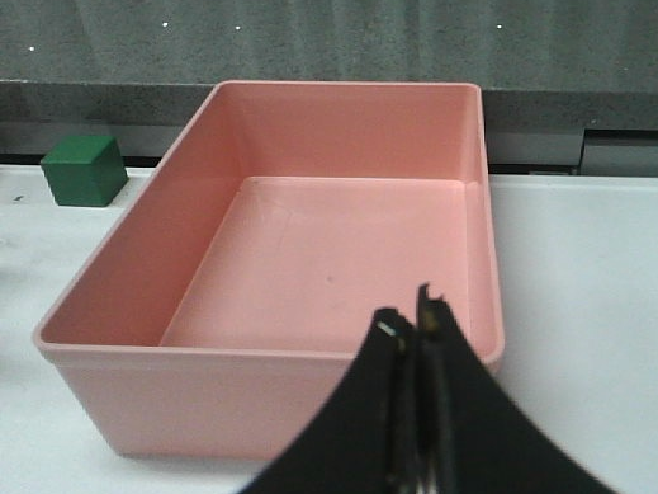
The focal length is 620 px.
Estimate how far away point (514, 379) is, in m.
0.417
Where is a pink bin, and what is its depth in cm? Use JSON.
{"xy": [299, 210], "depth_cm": 57.1}
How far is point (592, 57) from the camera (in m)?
0.636
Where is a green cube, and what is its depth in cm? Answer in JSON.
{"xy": [85, 174], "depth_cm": 56.9}
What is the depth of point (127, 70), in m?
0.622
